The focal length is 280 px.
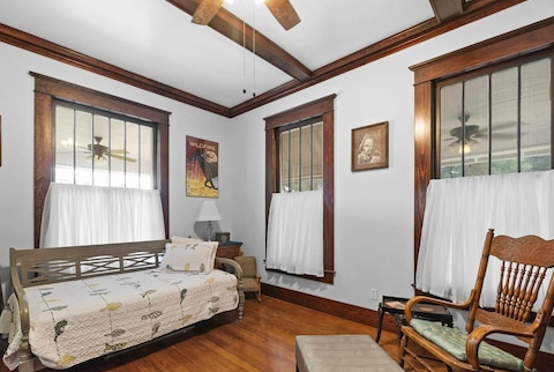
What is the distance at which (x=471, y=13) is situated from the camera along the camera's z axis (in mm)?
2565

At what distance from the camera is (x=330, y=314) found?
3268 millimetres

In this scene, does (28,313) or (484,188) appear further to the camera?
(484,188)

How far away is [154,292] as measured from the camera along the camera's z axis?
2307mm

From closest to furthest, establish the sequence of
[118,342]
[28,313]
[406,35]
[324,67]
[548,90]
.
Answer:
[28,313] → [118,342] → [548,90] → [406,35] → [324,67]

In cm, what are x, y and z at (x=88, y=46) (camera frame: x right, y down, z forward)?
(-193, -141, 275)

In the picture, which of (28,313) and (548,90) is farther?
(548,90)

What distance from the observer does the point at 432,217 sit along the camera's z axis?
2658 mm

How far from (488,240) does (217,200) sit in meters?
3.29

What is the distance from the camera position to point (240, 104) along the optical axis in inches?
174

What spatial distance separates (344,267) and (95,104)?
3.35 m

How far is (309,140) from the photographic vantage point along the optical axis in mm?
3767

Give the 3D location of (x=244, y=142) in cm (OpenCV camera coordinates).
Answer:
(-55, -67, 444)

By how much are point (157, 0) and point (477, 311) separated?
10.6 ft

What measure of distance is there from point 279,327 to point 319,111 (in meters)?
2.49

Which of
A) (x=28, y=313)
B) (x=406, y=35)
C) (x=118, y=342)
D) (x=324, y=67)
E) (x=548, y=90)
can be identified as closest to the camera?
(x=28, y=313)

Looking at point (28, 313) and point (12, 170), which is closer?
point (28, 313)

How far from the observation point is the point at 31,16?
2285 mm

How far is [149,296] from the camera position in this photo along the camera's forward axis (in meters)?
2.26

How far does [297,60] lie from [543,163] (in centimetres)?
235

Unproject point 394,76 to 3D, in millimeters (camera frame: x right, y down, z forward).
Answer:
(1139, -1078, 3010)

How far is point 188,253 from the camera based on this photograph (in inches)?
120

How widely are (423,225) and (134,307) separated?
2.58 m
